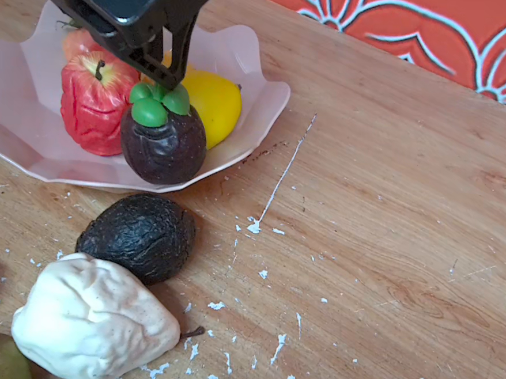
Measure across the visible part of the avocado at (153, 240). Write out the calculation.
Real size ≈ 6.4 cm
Opposite edges: (99, 215), (189, 257)
Size in the image = √((189 − 99)² + (257 − 215)²) = 99 px
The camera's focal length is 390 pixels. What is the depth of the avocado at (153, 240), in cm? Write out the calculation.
Distance = focal length × real size ÷ size in the image = 390 × 6.4 ÷ 99 = 25.2 cm
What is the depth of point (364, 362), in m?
0.28
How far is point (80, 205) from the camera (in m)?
0.32
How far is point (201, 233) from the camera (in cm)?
32.2
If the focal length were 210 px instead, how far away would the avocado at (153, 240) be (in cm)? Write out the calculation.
Distance = focal length × real size ÷ size in the image = 210 × 6.4 ÷ 99 = 13.6 cm
